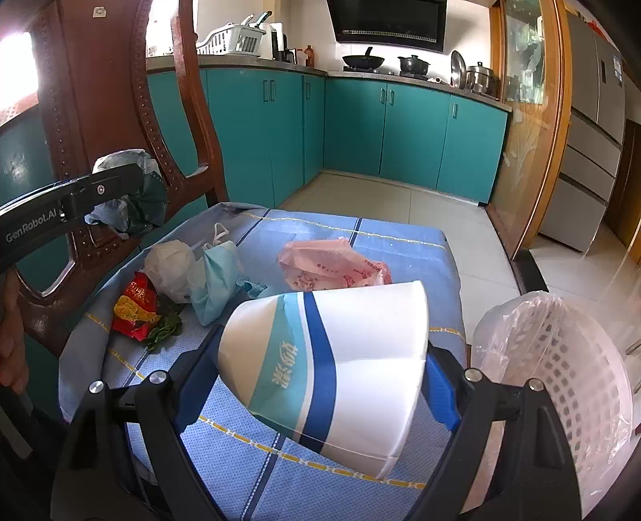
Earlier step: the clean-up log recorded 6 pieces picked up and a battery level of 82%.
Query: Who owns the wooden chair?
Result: The photo can't tell me who owns the chair.
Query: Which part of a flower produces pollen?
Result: The anther
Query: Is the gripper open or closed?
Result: Partly open, jaws apart
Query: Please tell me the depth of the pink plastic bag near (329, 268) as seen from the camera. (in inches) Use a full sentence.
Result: The pink plastic bag near (329, 268) is at a depth of 9.4 inches.
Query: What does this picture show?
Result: A gripper has a paper cup between its jaws above a blue-covered chair seat with crumpled litter on it, next to a lined bin in a kitchen with teal cabinets.
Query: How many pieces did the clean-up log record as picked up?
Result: The log recorded 6 pieces picked up.
